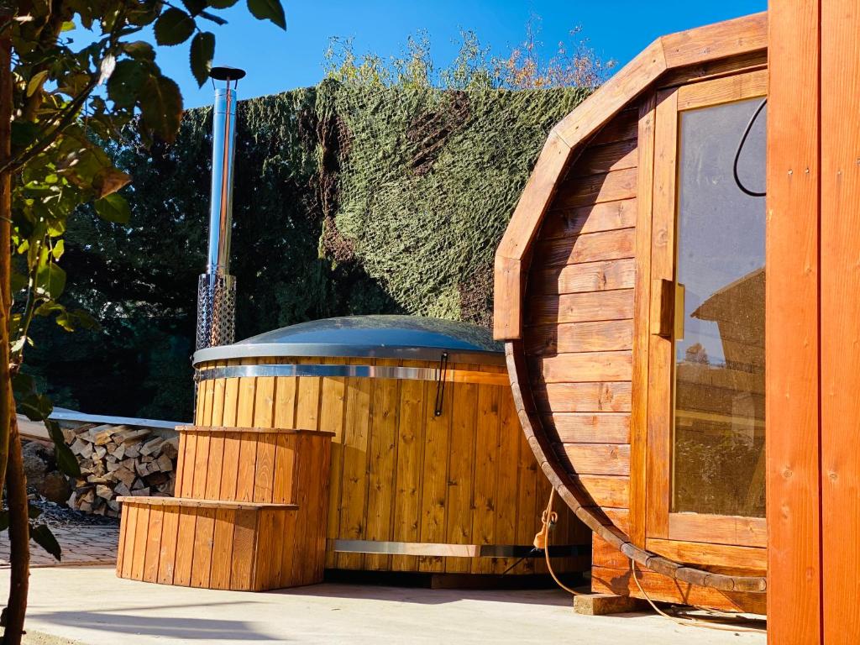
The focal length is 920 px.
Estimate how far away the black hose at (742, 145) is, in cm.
372.7
